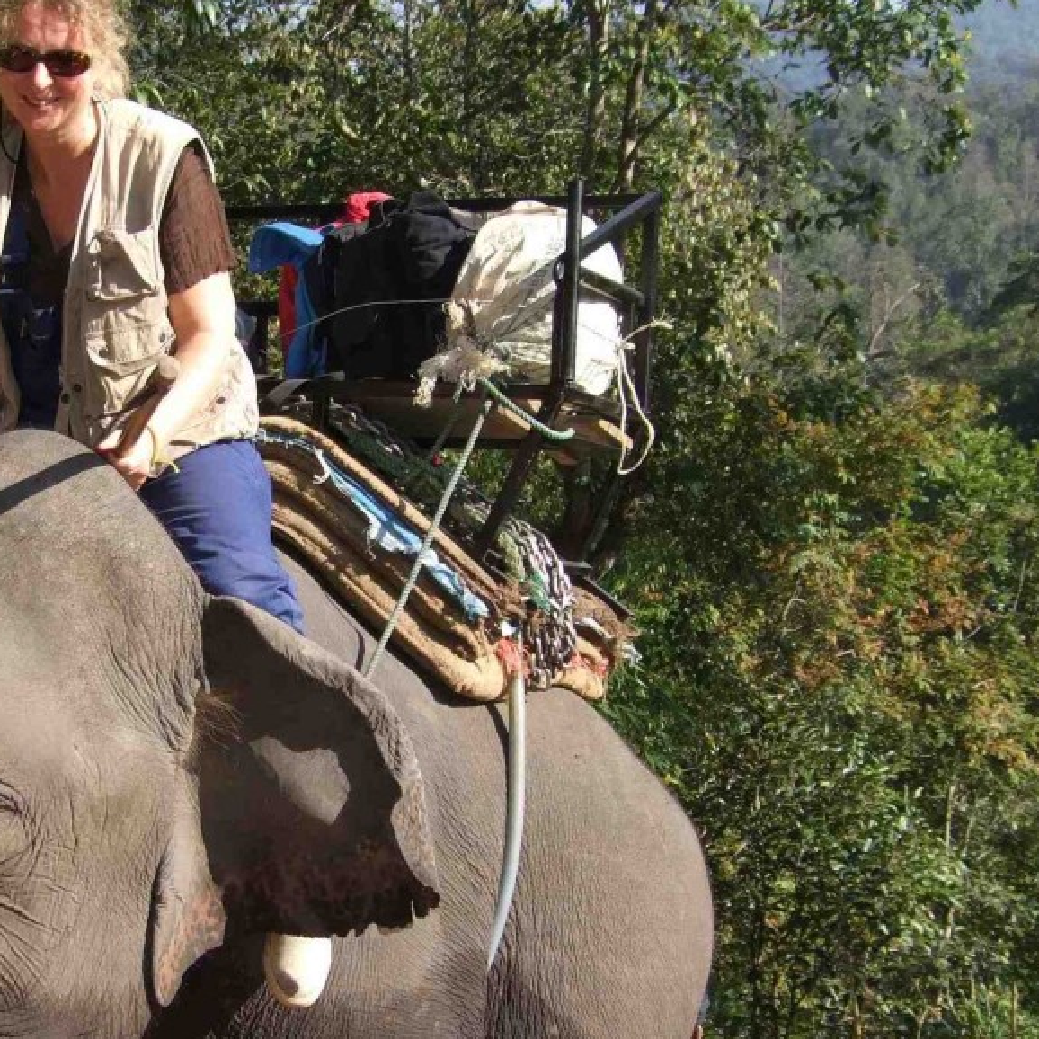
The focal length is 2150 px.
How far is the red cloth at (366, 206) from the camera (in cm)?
503.1
